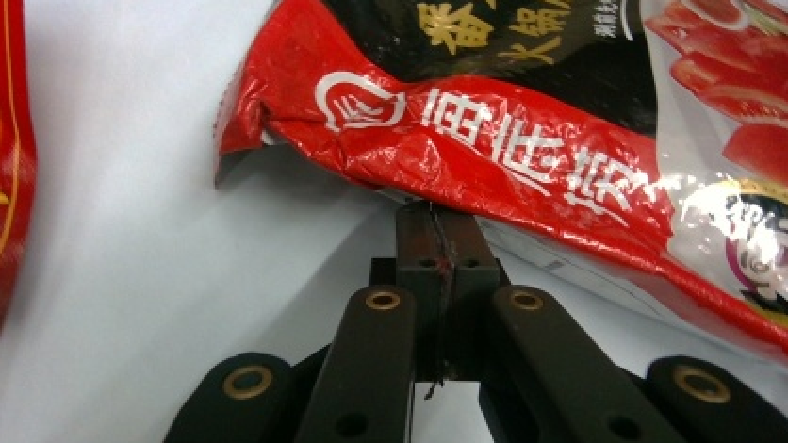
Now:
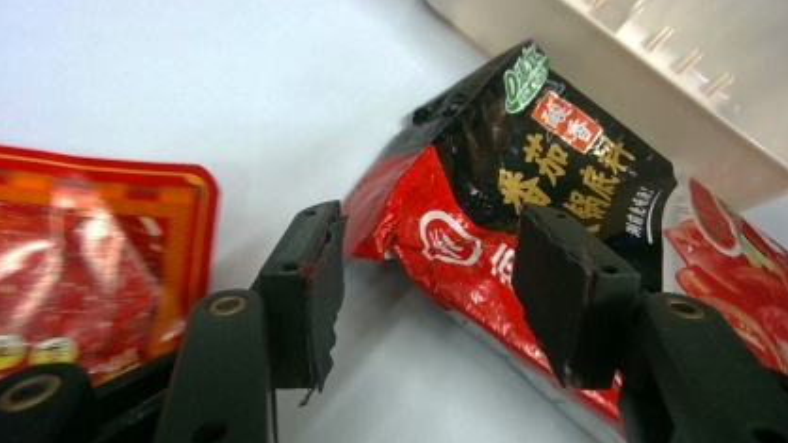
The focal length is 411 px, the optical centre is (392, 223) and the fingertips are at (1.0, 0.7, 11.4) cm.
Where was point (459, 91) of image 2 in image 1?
out of view
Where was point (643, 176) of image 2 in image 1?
out of view
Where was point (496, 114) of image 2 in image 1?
out of view
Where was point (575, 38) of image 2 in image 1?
out of view
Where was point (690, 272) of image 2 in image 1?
[689, 62]
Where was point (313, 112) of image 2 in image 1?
out of view
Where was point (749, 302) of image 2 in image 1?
[771, 79]
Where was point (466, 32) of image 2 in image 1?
out of view
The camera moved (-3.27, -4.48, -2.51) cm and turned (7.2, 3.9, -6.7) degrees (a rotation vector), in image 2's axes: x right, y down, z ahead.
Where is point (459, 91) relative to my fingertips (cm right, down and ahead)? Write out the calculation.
Same point in image 1: out of view, so can't triangulate
Depth by eye ≈ 17.3 cm
Right of the camera = (x − centre x) × depth / focal length = (459 − 392) × 17.3 / 411 = 2.8 cm
Down from the camera = (y − centre y) × depth / focal length = (91 − 223) × 17.3 / 411 = -5.6 cm
Offset = (right, down, depth) − fingertips = (2.8, -5.6, 17.3) − (1.0, 0.7, 11.4) = (1.8, -6.3, 5.9) cm
Between the fingers? no
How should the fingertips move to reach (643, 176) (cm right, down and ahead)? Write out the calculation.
Same point in image 1: out of view, so can't triangulate
Depth by eye ≈ 18.6 cm
Right of the camera = (x − centre x) × depth / focal length = (643 − 392) × 18.6 / 411 = 11.4 cm
Down from the camera = (y − centre y) × depth / focal length = (176 − 223) × 18.6 / 411 = -2.1 cm
Offset = (right, down, depth) − fingertips = (11.4, -2.1, 18.6) − (1.0, 0.7, 11.4) = (10.4, -2.8, 7.2) cm
Between the fingers? no
